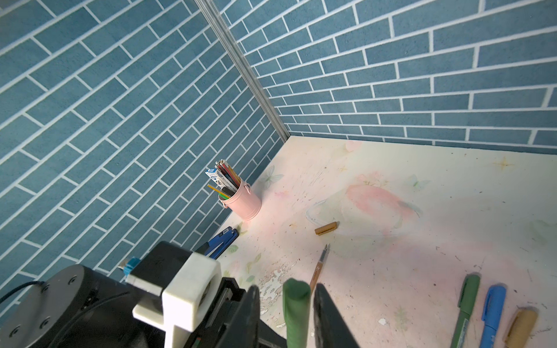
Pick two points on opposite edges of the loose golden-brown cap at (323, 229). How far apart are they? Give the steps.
Physical span ~ 6.2 cm
Opposite edges: (315, 233), (338, 224)
Span in pixels = sqrt((338 - 315)**2 + (233 - 224)**2) = 25 px
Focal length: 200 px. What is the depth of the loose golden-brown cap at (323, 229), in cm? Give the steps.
Distance = focal length * physical span / span in pixels = 200 * 6.2 / 25 = 49.6 cm
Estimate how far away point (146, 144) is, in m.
0.579
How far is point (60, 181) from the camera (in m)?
0.479
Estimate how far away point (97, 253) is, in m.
0.549
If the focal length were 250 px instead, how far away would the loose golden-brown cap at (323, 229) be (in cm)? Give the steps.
Distance = focal length * physical span / span in pixels = 250 * 6.2 / 25 = 62.0 cm
